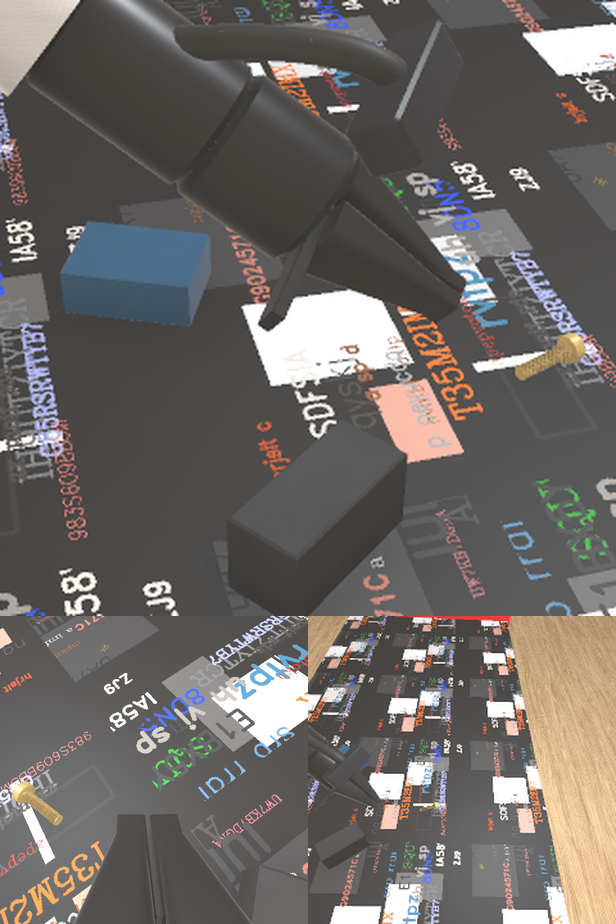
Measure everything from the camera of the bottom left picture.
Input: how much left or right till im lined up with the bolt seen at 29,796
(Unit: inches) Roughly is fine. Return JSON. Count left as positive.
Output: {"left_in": 3}
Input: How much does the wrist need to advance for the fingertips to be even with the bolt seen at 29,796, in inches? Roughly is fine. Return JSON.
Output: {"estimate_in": 4}
